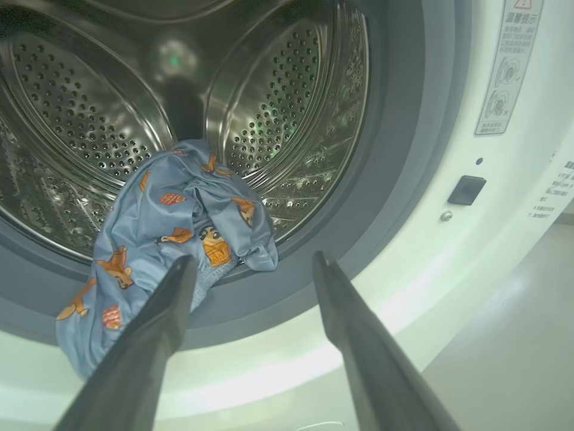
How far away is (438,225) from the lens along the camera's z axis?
22.0cm

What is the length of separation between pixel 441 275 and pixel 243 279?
0.163m

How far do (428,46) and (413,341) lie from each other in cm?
25.1

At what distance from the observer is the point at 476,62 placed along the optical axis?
0.496 feet

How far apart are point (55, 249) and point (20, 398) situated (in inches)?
4.41

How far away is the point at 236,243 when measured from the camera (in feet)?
0.855

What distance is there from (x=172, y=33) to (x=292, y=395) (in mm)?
438

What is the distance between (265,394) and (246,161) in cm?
35.1

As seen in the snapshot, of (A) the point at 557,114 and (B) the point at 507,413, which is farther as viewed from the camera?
(B) the point at 507,413

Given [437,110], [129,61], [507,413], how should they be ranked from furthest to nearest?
[507,413] → [129,61] → [437,110]

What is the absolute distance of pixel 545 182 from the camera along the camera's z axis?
0.645ft

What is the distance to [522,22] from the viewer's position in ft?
0.470

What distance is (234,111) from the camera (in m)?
0.443

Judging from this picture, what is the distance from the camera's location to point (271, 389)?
10.60 inches

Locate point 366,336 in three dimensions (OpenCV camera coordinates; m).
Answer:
(0.018, 0.028, 0.068)

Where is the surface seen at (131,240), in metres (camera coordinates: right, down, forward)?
(-0.128, 0.022, 0.231)

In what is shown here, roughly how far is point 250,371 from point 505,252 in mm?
235

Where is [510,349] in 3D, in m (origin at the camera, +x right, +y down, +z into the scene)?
(0.510, 0.307, 0.693)

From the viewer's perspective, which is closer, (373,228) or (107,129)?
(373,228)

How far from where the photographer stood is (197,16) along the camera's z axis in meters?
0.345

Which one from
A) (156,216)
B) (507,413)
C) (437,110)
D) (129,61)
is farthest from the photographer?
(507,413)

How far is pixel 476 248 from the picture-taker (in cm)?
22.9
